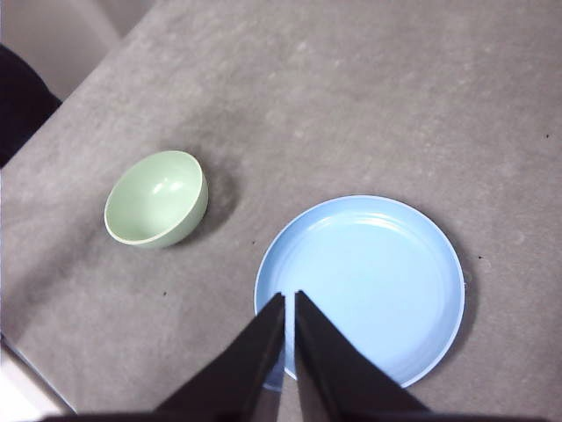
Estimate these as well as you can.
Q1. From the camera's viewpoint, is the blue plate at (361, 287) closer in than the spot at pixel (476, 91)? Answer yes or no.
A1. Yes

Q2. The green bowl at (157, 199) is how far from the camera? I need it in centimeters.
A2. 56

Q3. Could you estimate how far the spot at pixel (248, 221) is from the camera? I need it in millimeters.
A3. 488

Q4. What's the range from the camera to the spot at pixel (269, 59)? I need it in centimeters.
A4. 64

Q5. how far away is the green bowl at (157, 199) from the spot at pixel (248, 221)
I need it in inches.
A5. 6

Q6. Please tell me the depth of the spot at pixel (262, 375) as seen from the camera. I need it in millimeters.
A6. 79

